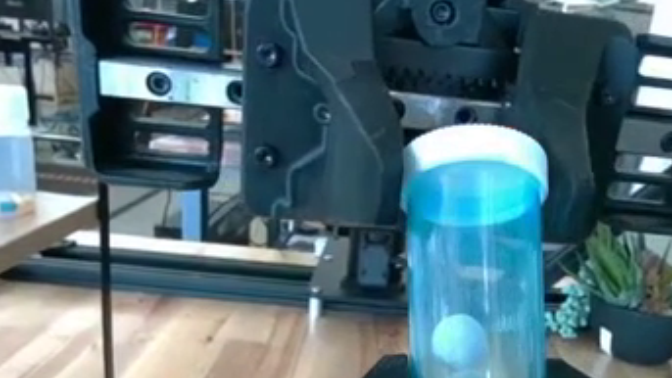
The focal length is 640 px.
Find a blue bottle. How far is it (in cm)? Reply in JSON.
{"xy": [477, 183], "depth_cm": 10.3}
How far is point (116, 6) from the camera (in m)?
0.177
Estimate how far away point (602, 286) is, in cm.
57.4
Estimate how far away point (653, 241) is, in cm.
58.7
